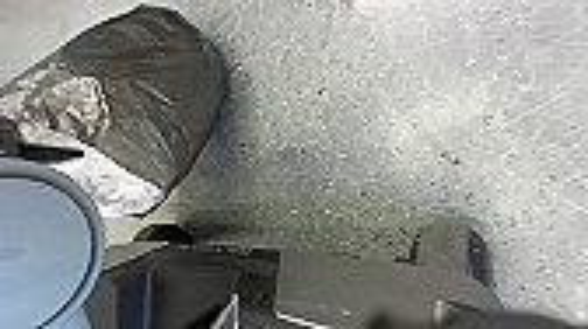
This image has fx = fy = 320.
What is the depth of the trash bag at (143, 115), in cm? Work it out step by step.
True size ≈ 23.3 cm
Endpoints: (71, 43), (190, 162)
Size in the image = √((190 − 71)² + (162 − 43)²) = 168 px
Depth = focal length × true size / size in the image = 320 × 23.3 / 168 = 44.4 cm
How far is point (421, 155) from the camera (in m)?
0.45
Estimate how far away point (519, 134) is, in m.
0.38
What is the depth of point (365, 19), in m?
0.47
